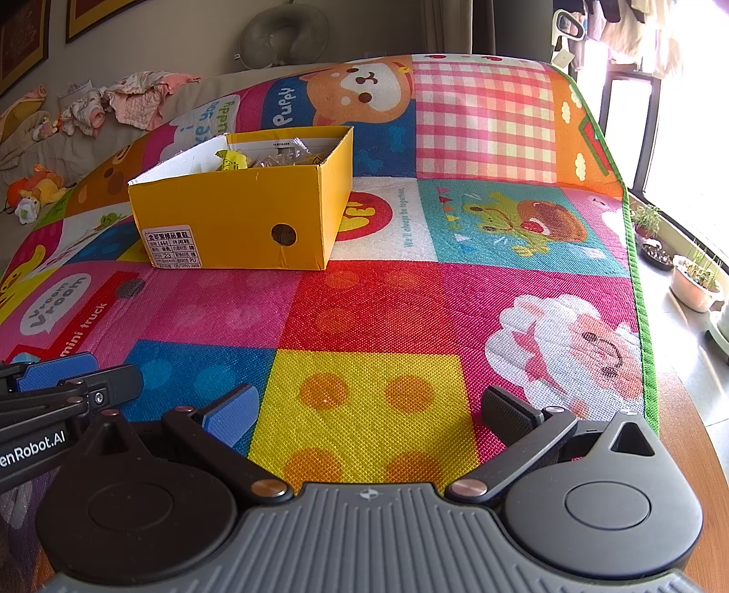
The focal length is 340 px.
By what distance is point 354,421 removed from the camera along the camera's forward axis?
153mm

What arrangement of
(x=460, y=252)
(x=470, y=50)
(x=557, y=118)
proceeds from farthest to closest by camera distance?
(x=470, y=50), (x=557, y=118), (x=460, y=252)

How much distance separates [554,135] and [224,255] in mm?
429

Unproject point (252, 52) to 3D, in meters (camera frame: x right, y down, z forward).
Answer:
(-0.413, -0.889, 0.882)

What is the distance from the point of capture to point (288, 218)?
220mm

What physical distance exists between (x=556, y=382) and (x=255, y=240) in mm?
217

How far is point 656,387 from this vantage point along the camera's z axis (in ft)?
0.540

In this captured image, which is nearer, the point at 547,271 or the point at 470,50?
the point at 547,271

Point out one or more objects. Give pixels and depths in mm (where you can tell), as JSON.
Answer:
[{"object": "open yellow cardboard shoebox", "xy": [246, 214], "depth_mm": 218}, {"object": "soft toy", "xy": [36, 189]}, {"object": "colourful play mat", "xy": [374, 297], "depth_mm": 226}]

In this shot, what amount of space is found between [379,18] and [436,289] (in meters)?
1.198

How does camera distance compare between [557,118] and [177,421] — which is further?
[557,118]

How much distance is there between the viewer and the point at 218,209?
0.215 m

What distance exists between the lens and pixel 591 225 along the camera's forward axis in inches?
12.77

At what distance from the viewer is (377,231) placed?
0.995 feet

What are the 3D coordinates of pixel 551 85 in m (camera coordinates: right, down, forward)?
(0.252, -0.316, 0.355)

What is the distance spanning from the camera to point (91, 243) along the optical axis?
0.300 meters

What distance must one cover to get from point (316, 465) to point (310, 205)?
157 mm

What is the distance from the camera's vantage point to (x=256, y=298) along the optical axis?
0.222m
